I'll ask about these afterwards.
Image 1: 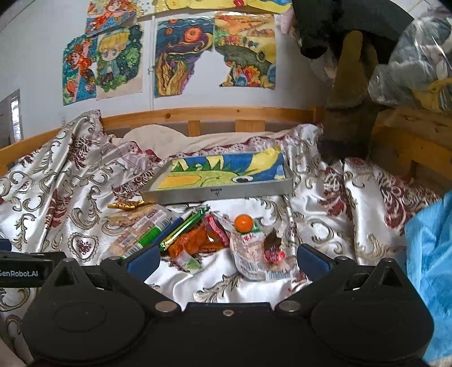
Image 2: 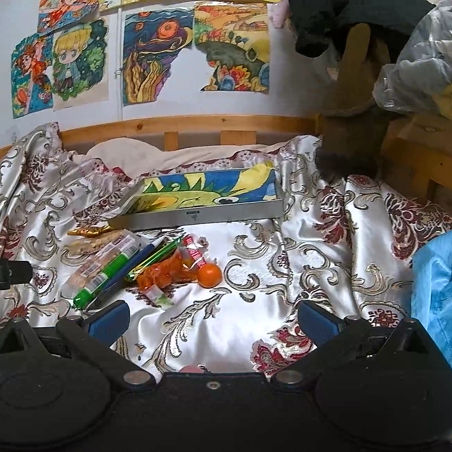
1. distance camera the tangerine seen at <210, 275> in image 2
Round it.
The camera is 0.34 meters from the tangerine seen at <210, 275> in image 2.
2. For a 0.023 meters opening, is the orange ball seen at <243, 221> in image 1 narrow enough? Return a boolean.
False
